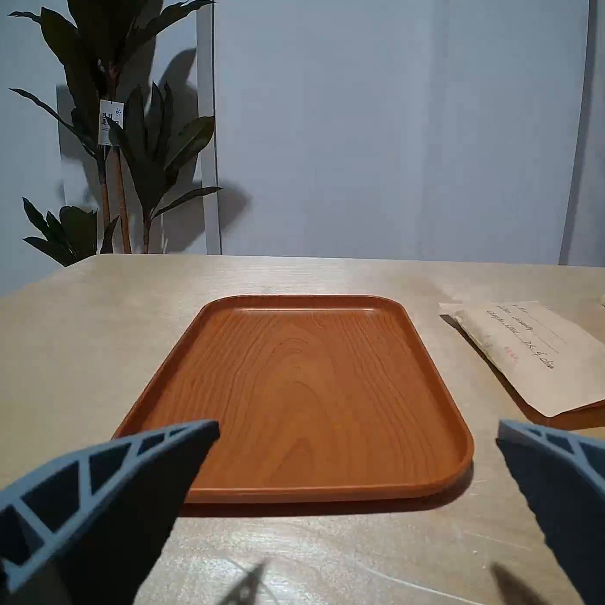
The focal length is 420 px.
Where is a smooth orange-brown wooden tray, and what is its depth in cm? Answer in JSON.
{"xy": [324, 389], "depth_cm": 25.4}
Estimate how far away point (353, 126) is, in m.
1.543
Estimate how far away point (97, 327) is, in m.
0.334
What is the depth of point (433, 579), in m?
0.141
